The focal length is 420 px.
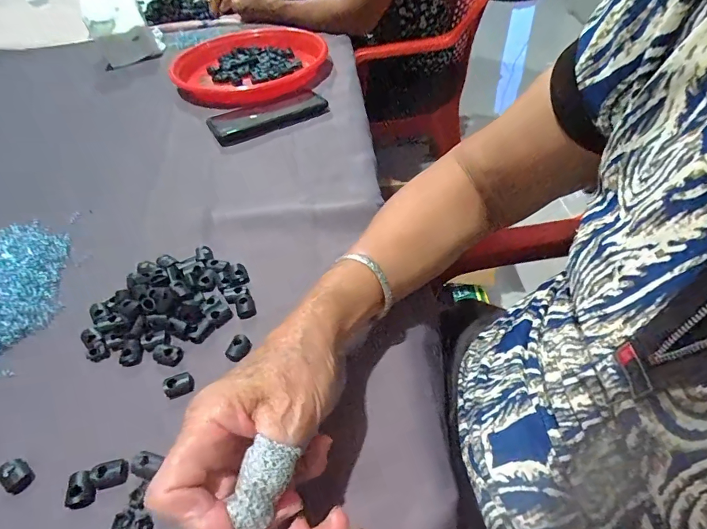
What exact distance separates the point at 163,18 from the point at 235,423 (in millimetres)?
1117

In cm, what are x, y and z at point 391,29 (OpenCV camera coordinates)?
(7.4, -46.0, 82.3)

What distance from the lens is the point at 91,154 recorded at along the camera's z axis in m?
0.81

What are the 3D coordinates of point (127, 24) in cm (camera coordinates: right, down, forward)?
(-39.1, -41.6, 72.9)

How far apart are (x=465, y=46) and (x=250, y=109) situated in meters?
0.54

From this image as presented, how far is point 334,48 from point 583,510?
74.9 centimetres

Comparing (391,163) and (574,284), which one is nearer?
(574,284)

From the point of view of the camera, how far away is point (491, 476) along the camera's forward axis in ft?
0.89

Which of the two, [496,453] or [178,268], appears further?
[178,268]

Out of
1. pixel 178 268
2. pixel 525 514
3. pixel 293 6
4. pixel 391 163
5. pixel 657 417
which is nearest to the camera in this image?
pixel 657 417

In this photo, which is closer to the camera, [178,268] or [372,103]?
[178,268]

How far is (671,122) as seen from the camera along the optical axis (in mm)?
202

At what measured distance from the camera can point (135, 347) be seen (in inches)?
13.55

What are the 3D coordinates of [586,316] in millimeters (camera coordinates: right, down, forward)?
(133, 30, 239)

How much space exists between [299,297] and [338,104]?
0.34m

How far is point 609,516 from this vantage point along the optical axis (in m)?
0.22

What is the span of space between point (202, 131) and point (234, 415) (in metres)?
0.48

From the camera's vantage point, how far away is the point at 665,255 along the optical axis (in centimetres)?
19.3

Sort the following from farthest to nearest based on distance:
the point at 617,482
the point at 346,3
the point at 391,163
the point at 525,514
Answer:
the point at 391,163 > the point at 346,3 > the point at 525,514 > the point at 617,482

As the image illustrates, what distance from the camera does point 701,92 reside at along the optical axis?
18.8 cm

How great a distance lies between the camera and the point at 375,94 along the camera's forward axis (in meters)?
0.89

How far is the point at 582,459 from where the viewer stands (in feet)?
0.75

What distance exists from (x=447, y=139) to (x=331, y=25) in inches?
16.13
